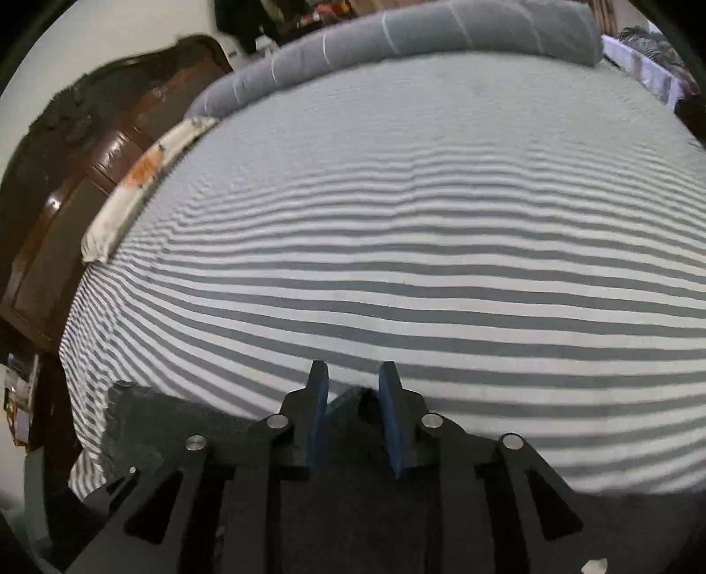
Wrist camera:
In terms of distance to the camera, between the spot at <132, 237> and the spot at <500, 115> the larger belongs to the spot at <132, 237>.
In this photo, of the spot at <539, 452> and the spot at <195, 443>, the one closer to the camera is the spot at <195, 443>.
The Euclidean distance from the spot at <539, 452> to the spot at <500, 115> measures 36 cm.
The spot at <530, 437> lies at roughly 11 cm from the camera.
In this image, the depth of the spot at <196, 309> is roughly 26 cm.
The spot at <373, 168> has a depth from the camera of 26 cm.
